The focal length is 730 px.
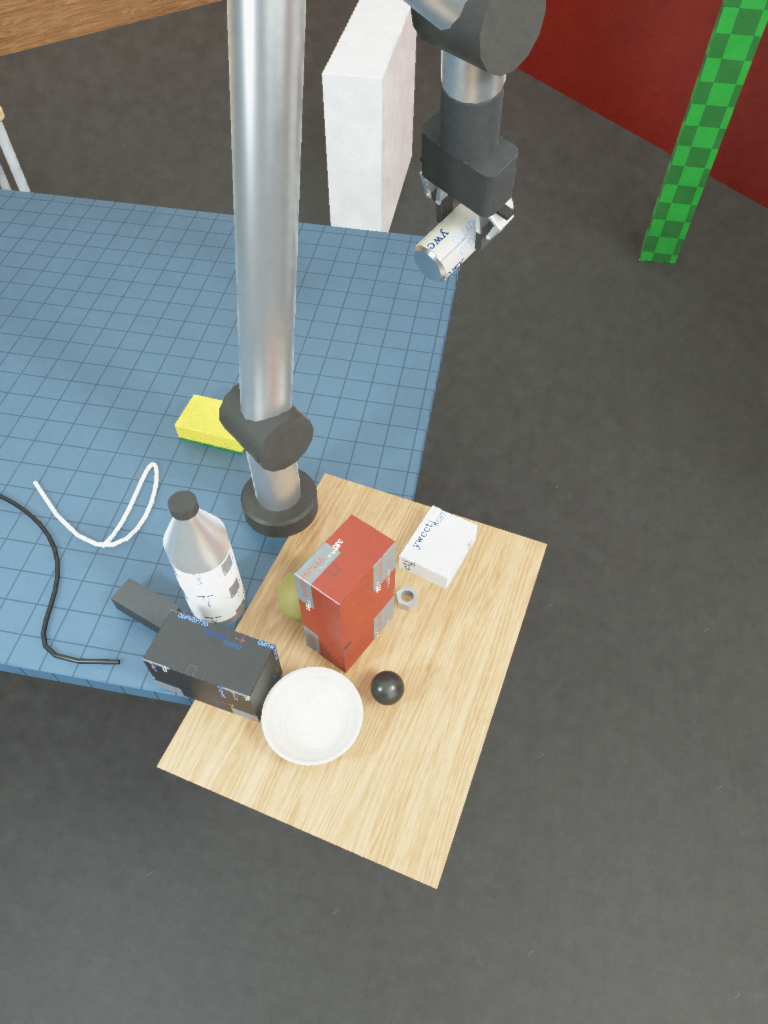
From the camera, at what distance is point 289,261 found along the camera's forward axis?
2.317 ft

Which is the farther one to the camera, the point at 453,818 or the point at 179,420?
the point at 179,420

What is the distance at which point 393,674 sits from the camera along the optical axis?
84.3 cm

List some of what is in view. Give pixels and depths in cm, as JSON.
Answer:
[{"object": "box", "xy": [438, 546], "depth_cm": 95.6}]

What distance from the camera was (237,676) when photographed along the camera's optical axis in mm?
796

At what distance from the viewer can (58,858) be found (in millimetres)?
1312

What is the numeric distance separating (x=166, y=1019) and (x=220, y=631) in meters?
0.779

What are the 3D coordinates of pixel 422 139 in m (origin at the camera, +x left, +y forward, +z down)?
(-0.041, 0.783, -0.399)

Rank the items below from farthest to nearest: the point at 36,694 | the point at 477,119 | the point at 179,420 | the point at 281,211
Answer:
the point at 36,694, the point at 179,420, the point at 477,119, the point at 281,211

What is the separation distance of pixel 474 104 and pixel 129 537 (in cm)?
67.2

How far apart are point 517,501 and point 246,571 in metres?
0.972

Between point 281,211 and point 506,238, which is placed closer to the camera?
point 281,211

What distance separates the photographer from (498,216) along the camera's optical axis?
2.700 feet

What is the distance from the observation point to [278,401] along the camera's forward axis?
32.54 inches

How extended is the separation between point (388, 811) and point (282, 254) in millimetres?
584

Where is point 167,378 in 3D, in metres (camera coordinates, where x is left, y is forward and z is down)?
(0.348, 1.177, -0.215)

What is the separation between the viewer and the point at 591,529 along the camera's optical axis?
174.1 cm

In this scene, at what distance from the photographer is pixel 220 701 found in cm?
83.1
